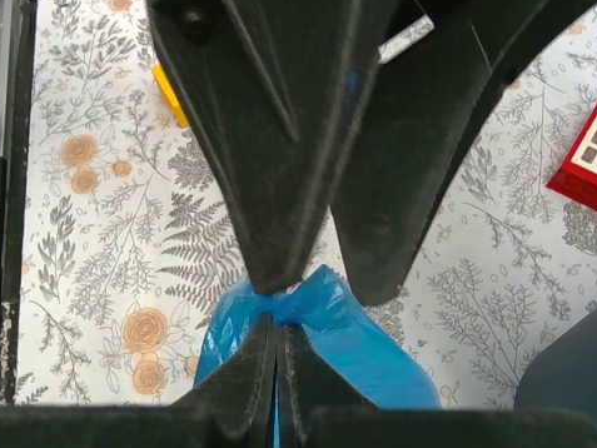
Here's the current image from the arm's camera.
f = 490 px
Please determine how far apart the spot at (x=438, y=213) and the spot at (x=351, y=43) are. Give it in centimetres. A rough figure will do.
~37 cm
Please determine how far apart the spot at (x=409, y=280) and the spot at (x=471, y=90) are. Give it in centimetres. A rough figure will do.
~30 cm
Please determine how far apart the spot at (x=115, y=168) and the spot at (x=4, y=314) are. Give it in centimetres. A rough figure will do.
~17 cm
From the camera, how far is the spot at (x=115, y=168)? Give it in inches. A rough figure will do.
~20 in
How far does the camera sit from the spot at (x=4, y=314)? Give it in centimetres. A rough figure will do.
~43 cm
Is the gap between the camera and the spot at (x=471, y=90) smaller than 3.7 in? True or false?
False
